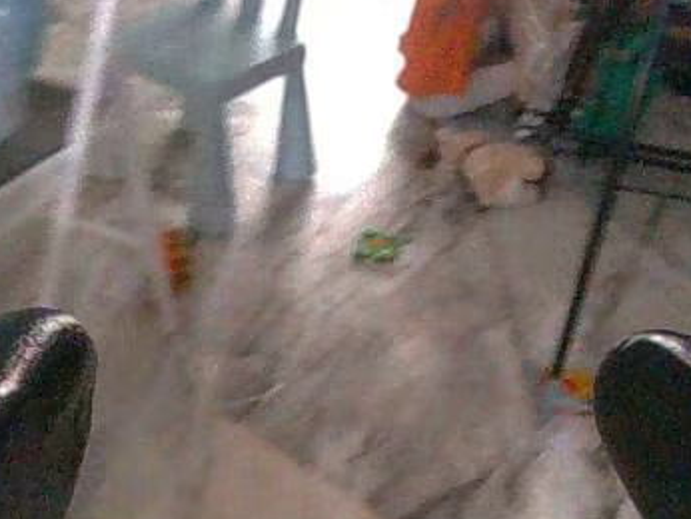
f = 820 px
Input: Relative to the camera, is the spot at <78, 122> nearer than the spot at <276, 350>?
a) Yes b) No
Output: a) Yes
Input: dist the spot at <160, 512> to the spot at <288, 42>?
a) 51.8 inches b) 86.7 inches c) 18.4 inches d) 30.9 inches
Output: d) 30.9 inches
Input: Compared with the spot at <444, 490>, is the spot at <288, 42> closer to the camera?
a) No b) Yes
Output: a) No
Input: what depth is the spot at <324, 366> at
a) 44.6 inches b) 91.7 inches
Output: a) 44.6 inches
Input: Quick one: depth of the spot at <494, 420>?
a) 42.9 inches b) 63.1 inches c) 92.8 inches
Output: a) 42.9 inches
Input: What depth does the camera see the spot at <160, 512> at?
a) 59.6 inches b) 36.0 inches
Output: b) 36.0 inches
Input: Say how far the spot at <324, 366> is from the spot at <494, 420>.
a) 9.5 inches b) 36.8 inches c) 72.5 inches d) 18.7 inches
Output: a) 9.5 inches
